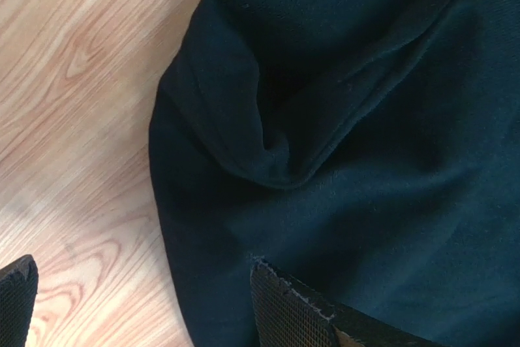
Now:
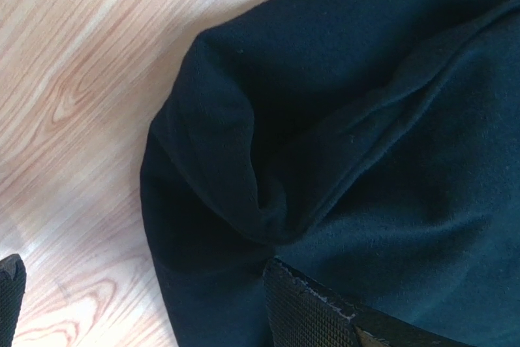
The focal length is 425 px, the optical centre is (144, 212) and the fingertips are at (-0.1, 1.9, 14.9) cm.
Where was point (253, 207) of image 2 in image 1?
[259, 148]
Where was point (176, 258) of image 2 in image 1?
[182, 214]
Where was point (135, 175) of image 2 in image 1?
[144, 132]
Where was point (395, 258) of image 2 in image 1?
[391, 212]
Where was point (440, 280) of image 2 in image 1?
[434, 232]
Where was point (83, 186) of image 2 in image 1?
[93, 143]
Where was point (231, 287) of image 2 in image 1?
[231, 245]
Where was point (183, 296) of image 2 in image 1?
[189, 251]
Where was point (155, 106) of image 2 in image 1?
[164, 63]
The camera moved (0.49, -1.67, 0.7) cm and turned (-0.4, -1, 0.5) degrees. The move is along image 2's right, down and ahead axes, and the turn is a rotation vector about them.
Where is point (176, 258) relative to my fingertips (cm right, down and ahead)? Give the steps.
In image 1: (182, 214)
Lens distortion: small
Without the rotation = (182, 214) rotated by (0.4, 1, -0.5) degrees = (189, 211)
Disparity in y = 211 - 258 = -47 px
Pixels from centre = 211 - 212 = -1 px
Depth = (focal length * move down - pixels from centre * move ahead) / disparity = (425 * (-1.67) - (-1) * 0.7) / (-47) = (-709.75 - (-0.7)) / (-47) = -709.05 / (-47) = 15.1 cm
Right of the camera = (x - centre x) * depth / focal length = (176 - 144) * 15.1 / 425 = 1.1 cm
Down from the camera = (y - centre y) * depth / focal length = (258 - 212) * 15.1 / 425 = 1.6 cm
Offset = (right, down, depth) - fingertips = (1.1, 1.6, 15.1) - (-0.1, 1.9, 14.9) = (1.2, -0.3, 0.2) cm
Between the fingers? yes
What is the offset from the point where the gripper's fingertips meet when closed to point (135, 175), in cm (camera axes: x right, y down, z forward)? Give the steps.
In image 1: (144, 132)
Lens distortion: small
Without the rotation = (144, 132) rotated by (0.4, 1, -0.5) degrees = (151, 129)
Disparity in y = 129 - 175 = -46 px
Pixels from centre = 129 - 212 = -83 px
Depth = (focal length * move down - pixels from centre * move ahead) / disparity = (425 * (-1.67) - (-83) * 0.7) / (-46) = (-709.75 - (-58.1)) / (-46) = -651.65 / (-46) = 14.2 cm
Right of the camera = (x - centre x) * depth / focal length = (135 - 144) * 14.2 / 425 = -0.3 cm
Down from the camera = (y - centre y) * depth / focal length = (175 - 212) * 14.2 / 425 = -1.2 cm
Offset = (right, down, depth) - fingertips = (-0.3, -1.2, 14.2) - (-0.1, 1.9, 14.9) = (-0.2, -3.1, -0.7) cm
Between the fingers? no
